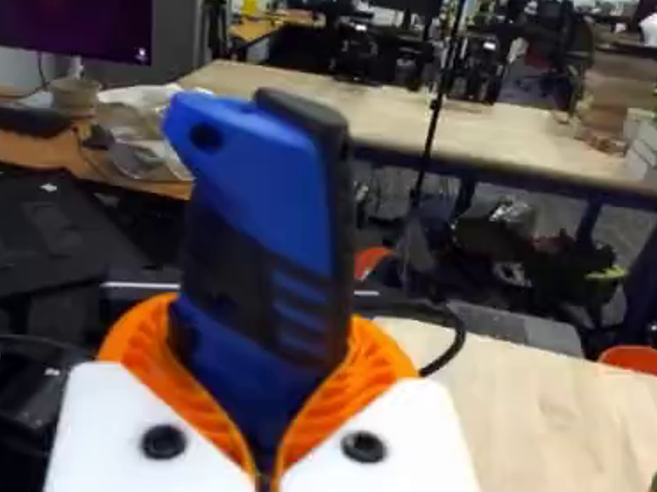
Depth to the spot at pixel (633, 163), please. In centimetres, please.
204.2 cm

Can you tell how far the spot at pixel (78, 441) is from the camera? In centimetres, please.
12.7 cm

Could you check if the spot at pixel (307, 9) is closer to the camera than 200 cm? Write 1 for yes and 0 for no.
0

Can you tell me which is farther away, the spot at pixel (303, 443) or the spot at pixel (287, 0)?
the spot at pixel (287, 0)

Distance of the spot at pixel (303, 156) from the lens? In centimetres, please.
13.6 cm

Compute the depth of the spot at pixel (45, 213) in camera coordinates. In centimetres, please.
89.2 cm

